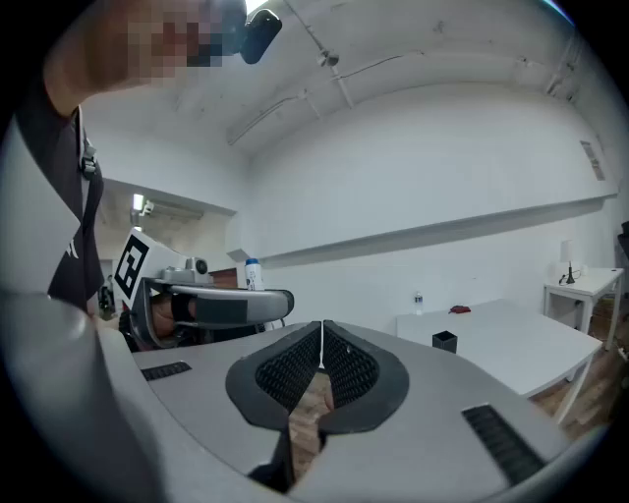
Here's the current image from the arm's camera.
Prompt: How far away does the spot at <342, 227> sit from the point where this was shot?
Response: approximately 1143 millimetres

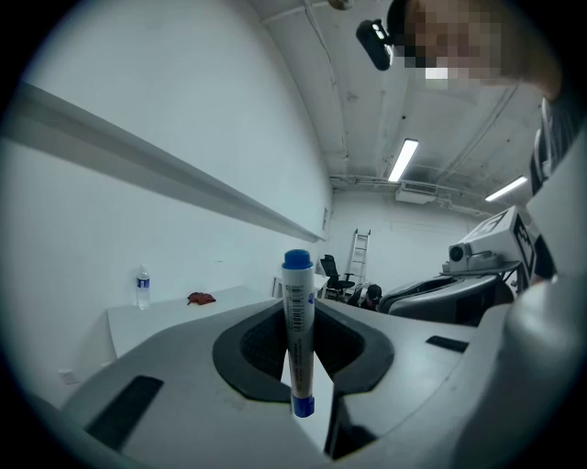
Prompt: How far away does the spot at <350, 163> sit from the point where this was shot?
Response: approximately 2706 millimetres

